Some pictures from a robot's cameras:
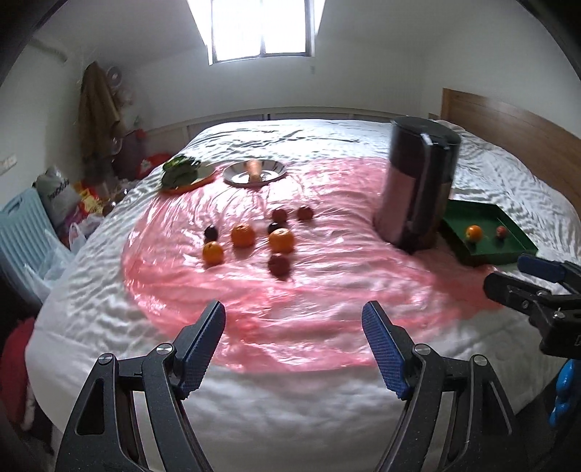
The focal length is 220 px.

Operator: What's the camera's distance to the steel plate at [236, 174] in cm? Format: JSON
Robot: {"answer_cm": 66.8}
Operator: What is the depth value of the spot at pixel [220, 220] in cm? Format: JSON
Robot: {"answer_cm": 43.9}
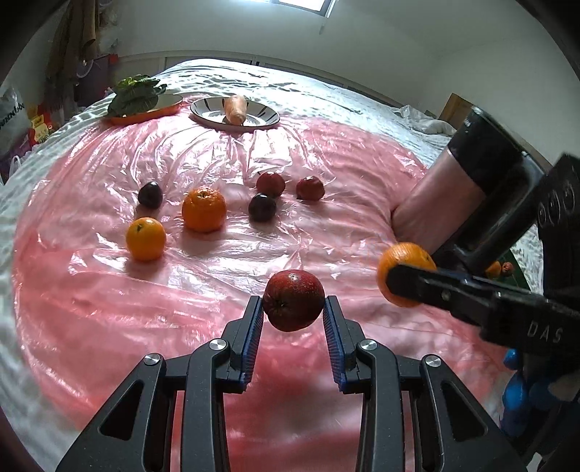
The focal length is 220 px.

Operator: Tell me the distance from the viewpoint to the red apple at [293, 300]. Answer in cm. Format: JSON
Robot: {"answer_cm": 10.5}
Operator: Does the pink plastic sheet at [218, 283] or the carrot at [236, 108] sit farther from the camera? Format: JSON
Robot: {"answer": "carrot"}
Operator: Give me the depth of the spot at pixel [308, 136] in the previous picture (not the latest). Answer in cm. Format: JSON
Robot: {"answer_cm": 100.6}
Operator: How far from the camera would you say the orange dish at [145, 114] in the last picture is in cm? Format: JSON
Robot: {"answer_cm": 29.9}
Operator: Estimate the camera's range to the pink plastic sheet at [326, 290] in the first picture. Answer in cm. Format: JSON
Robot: {"answer_cm": 28.3}
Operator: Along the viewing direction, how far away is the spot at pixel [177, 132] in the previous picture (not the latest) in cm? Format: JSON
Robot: {"answer_cm": 182.4}
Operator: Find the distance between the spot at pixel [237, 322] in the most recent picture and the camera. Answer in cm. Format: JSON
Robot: {"answer_cm": 9.5}
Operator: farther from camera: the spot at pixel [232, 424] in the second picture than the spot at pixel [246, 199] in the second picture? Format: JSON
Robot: {"answer": false}
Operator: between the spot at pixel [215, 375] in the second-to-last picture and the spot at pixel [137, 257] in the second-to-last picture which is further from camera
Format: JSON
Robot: {"answer": "spot at pixel [137, 257] in the second-to-last picture"}
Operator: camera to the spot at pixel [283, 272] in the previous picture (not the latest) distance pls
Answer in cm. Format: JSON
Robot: {"answer_cm": 32.1}
